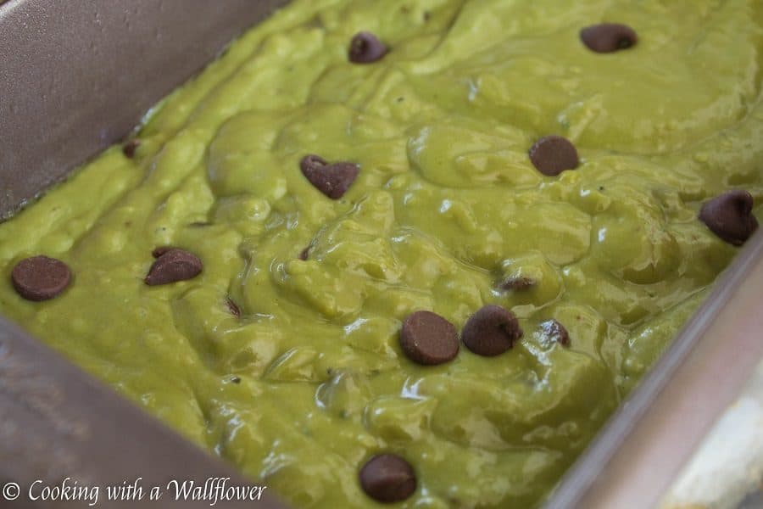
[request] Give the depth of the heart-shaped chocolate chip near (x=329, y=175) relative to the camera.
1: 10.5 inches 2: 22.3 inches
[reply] 1
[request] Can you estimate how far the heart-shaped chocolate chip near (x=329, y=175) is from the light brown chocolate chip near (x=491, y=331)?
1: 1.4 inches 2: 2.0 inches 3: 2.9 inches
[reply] 2
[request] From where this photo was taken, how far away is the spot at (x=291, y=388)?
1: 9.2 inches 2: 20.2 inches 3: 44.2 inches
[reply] 1
